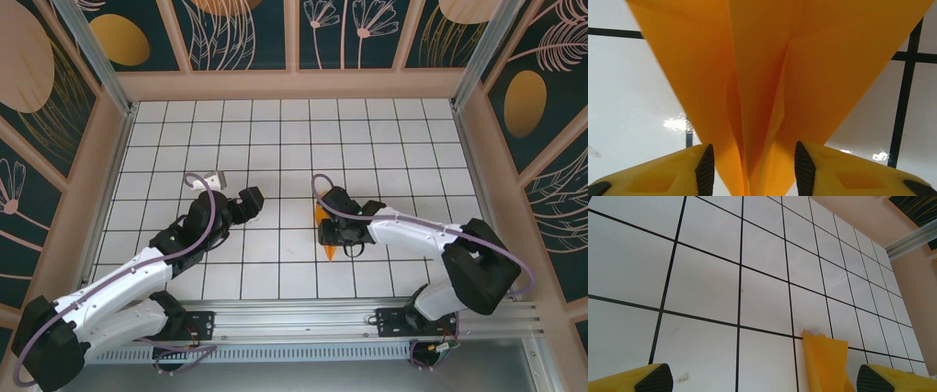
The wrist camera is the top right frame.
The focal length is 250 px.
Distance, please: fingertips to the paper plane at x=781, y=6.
2.5in

